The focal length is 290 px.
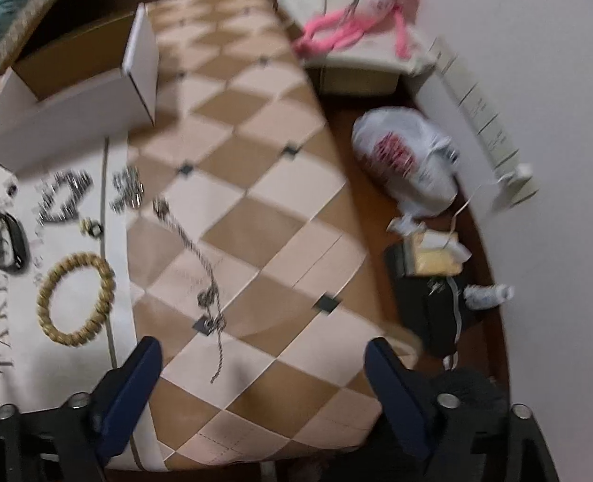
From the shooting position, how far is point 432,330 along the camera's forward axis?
616mm

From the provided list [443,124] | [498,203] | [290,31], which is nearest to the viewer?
[290,31]

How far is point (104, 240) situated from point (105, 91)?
11.8cm

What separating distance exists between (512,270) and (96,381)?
0.762m

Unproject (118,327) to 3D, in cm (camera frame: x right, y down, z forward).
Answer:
(-12.7, 6.1, 17.3)

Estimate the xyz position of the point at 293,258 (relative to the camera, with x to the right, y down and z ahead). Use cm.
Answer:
(-0.2, 1.2, 19.9)

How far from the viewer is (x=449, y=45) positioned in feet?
1.680

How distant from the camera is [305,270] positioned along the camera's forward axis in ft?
0.650

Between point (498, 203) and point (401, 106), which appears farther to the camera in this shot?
point (401, 106)

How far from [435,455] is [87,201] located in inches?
10.61

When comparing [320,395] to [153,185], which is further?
[153,185]

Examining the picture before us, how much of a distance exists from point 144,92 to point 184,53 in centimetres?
9.9

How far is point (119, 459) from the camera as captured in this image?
0.142 meters

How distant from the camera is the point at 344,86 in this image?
2.265 feet

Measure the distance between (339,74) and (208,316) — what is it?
689 mm

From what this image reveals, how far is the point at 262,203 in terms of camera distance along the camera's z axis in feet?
0.685

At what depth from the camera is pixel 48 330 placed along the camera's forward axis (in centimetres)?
15.9

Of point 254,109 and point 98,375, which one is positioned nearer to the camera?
point 98,375

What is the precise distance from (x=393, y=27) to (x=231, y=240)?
31.79 inches

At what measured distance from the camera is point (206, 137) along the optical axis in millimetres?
221

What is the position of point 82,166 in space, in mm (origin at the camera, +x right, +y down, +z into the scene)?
(-190, -73, 204)

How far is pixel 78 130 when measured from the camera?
0.621 feet

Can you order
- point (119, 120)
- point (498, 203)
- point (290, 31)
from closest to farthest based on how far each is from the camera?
point (119, 120) < point (290, 31) < point (498, 203)
